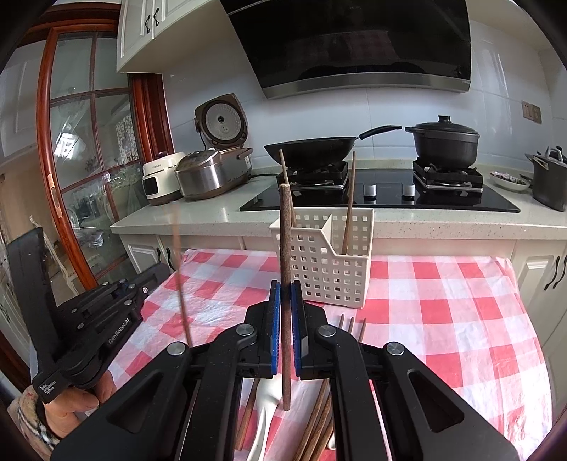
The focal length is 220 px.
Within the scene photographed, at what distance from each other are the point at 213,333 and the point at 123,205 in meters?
1.360

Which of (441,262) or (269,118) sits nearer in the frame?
(441,262)

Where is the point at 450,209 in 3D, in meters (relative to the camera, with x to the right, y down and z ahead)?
(0.385, -0.058, 0.401)

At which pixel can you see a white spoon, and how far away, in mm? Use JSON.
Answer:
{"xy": [264, 404], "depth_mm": 202}

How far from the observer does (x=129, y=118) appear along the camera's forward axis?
1009mm

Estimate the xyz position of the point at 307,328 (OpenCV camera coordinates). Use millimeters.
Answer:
(9, 39, 86)

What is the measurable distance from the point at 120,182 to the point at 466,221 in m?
1.743

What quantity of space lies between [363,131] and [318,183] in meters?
0.427

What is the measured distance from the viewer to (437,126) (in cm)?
46.6

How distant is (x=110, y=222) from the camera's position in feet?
3.323

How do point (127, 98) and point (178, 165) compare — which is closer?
point (178, 165)

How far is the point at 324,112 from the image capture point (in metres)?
0.863

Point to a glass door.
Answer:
[82,159]

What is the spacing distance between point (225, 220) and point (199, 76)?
0.992 m

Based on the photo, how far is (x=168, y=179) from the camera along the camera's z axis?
35.63 inches

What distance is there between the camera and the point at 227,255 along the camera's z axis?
0.586 m

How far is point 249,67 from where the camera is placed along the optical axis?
0.843 m

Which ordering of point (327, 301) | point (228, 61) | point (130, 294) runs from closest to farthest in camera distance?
1. point (130, 294)
2. point (327, 301)
3. point (228, 61)

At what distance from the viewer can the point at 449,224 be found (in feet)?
1.150
